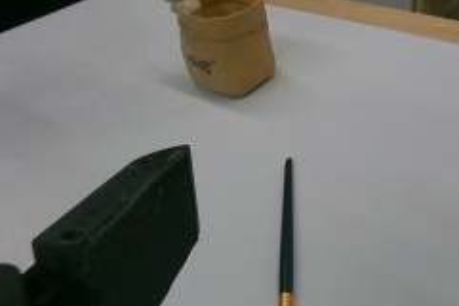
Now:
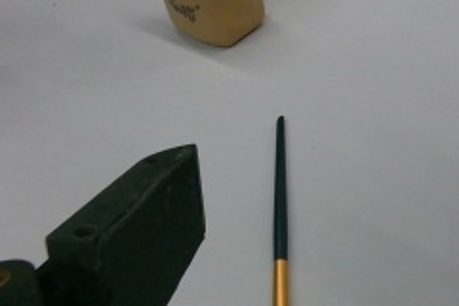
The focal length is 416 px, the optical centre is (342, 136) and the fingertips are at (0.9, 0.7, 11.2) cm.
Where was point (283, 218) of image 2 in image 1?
[289, 251]
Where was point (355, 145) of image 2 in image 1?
[361, 184]
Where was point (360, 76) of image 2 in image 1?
[367, 121]
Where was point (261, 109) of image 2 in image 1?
[271, 152]
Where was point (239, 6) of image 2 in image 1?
[251, 59]
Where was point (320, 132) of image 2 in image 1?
[327, 172]
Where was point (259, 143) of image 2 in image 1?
[267, 184]
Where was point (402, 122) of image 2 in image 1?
[408, 163]
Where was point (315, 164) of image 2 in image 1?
[321, 203]
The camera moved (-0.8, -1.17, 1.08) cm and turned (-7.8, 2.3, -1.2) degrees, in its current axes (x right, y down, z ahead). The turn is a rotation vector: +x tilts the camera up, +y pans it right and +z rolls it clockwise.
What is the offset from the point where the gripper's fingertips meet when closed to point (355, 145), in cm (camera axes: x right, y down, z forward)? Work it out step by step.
Match in image 1: (361, 184)
Lens distortion: small
Without the rotation = (361, 184) rotated by (7.8, -2.3, 1.2) degrees = (344, 127)
Shift in y = 127 − 145 = -18 px
Pixels from centre = 127 − 136 = -9 px
Depth = (focal length × move down − pixels from centre × move ahead) ÷ shift = (416 × (-1.17) − (-9) × 1.08) ÷ (-18) = (-486.72 − (-9.72)) ÷ (-18) = -477 ÷ (-18) = 26.5 cm
Right of the camera = (x − centre x) × depth ÷ focal length = (355 − 342) × 26.5 ÷ 416 = 0.8 cm
Down from the camera = (y − centre y) × depth ÷ focal length = (145 − 136) × 26.5 ÷ 416 = 0.6 cm
Offset = (right, down, depth) − fingertips = (0.8, 0.6, 26.5) − (0.9, 0.7, 11.2) = (-0.1, -0.1, 15.3) cm
Between the fingers? no
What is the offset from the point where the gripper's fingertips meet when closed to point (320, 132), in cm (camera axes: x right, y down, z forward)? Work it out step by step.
Match in image 1: (327, 172)
Lens distortion: small
Without the rotation = (327, 172) rotated by (7.8, -2.3, 1.2) degrees = (310, 115)
Shift in y = 115 − 132 = -17 px
Pixels from centre = 115 − 136 = -21 px
Depth = (focal length × move down − pixels from centre × move ahead) ÷ shift = (416 × (-1.17) − (-21) × 1.08) ÷ (-17) = (-486.72 − (-22.68)) ÷ (-17) = -464.04 ÷ (-17) = 27.3 cm
Right of the camera = (x − centre x) × depth ÷ focal length = (320 − 342) × 27.3 ÷ 416 = -1.4 cm
Down from the camera = (y − centre y) × depth ÷ focal length = (132 − 136) × 27.3 ÷ 416 = -0.3 cm
Offset = (right, down, depth) − fingertips = (-1.4, -0.3, 27.3) − (0.9, 0.7, 11.2) = (-2.3, -1.0, 16.1) cm
Between the fingers? no
